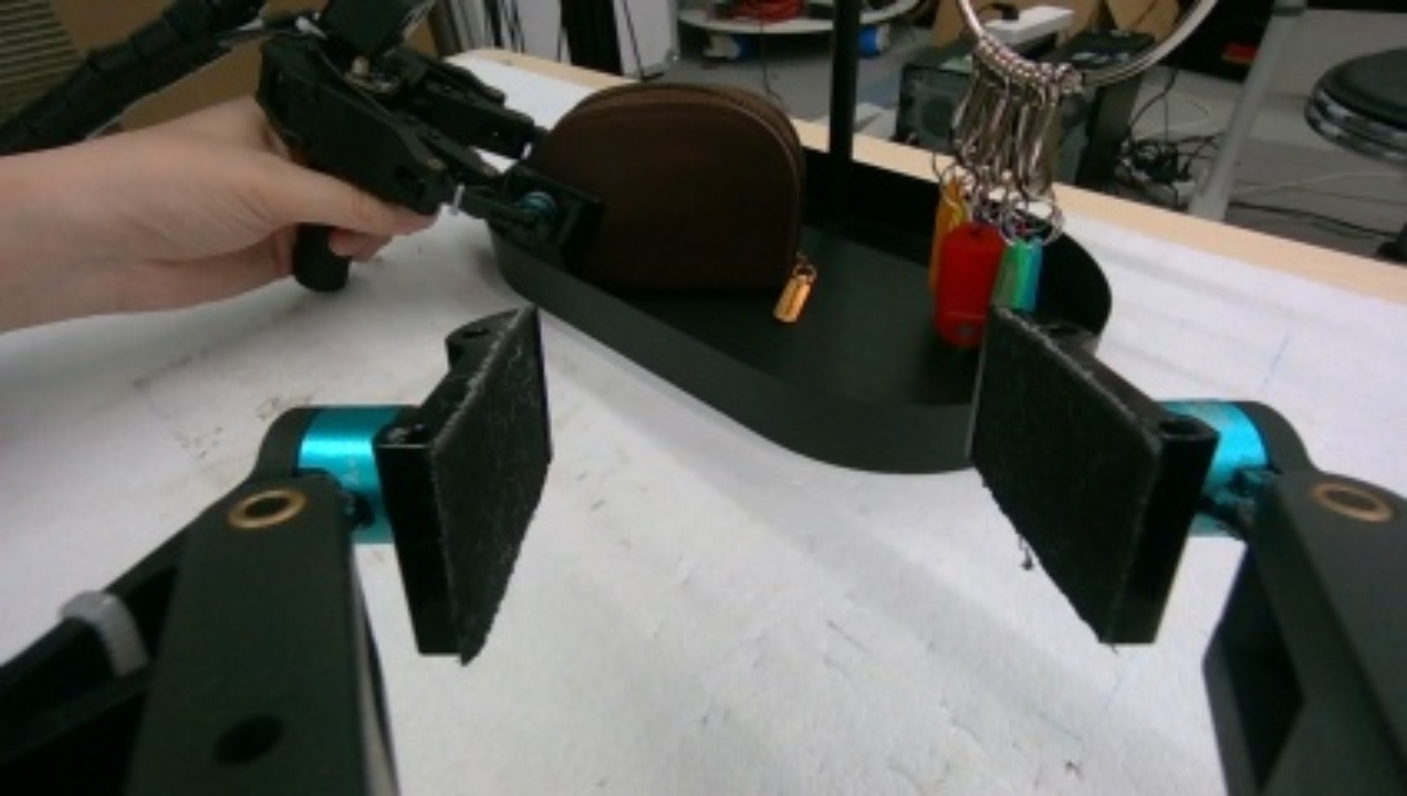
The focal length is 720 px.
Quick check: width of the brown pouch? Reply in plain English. About 9.2cm.
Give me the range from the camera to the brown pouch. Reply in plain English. Looks like 28.5cm.
